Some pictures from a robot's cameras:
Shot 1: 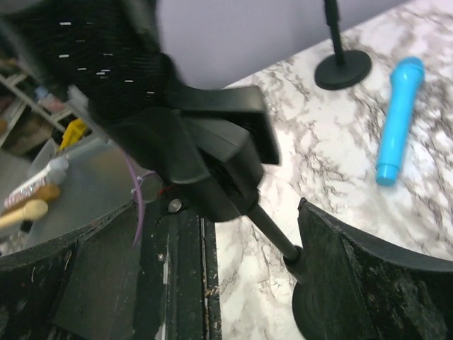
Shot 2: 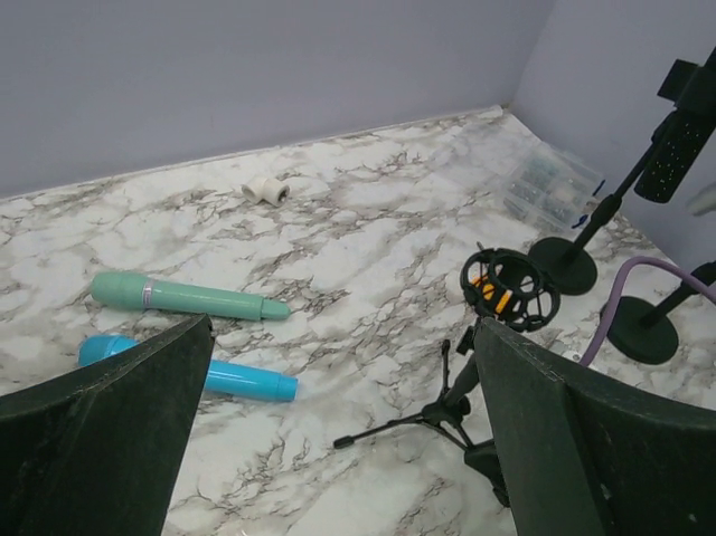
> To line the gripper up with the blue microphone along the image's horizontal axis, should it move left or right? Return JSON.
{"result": "left"}
